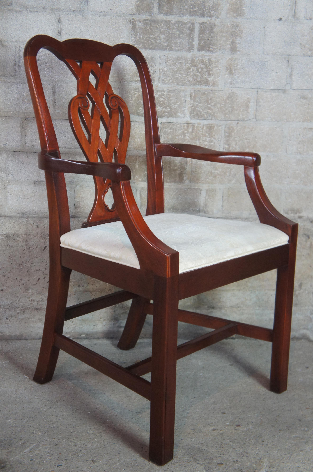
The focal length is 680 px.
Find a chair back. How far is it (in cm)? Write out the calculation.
Location: (96, 115)
Edges: (65, 41), (147, 214)
Size in pixels = sqrt((147 - 65)^2 + (214 - 41)^2) = 191 px
Actual size ≈ 52.9 cm
Depth = focal length * actual size / size in pixels = 680 * 52.9 / 191 = 188.3 cm
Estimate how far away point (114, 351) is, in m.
2.187
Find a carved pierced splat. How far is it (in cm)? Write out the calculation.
Location: (90, 128)
Edges: (92, 61), (106, 220)
Size in pixels = sqrt((106 - 92)^2 + (220 - 61)^2) = 160 px
Actual size ≈ 44.1 cm
Depth = focal length * actual size / size in pixels = 680 * 44.1 / 160 = 187.4 cm
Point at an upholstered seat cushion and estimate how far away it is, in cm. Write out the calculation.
Location: (179, 237)
Edges: (61, 241), (287, 237)
Size in pixels = sqrt((287 - 61)^2 + (241 - 237)^2) = 226 px
Actual size ≈ 56.7 cm
Depth = focal length * actual size / size in pixels = 680 * 56.7 / 226 = 170.6 cm
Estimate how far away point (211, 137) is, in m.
2.194
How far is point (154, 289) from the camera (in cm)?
156.3
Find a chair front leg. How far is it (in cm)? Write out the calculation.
Location: (163, 369)
Edges: (160, 464), (166, 278)
Size in pixels = sqrt((166 - 160)^2 + (464 - 278)^2) = 186 px
Actual size ≈ 43.1 cm
Depth = focal length * actual size / size in pixels = 680 * 43.1 / 186 = 157.6 cm
